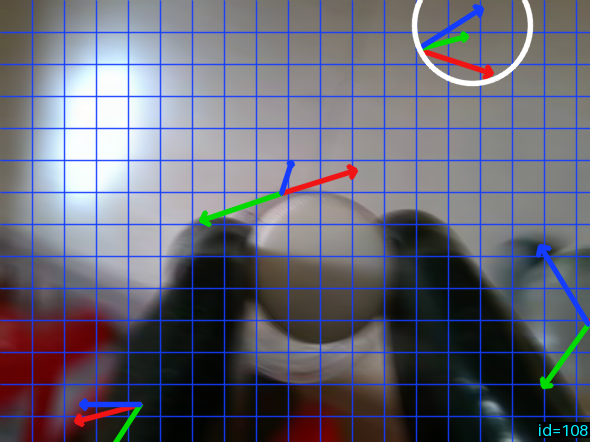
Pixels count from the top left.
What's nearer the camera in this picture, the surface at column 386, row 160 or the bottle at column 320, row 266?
The bottle at column 320, row 266.
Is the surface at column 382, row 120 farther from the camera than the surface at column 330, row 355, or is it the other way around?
The surface at column 382, row 120.
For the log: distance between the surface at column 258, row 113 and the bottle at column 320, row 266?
0.619 metres.
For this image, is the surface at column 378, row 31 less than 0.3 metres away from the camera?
No.
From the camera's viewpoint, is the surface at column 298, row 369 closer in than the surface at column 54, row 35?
Yes.
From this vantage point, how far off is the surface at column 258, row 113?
0.678 metres.
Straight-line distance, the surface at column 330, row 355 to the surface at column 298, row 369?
0.010 metres.
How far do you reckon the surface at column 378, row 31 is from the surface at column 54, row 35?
0.571 metres.
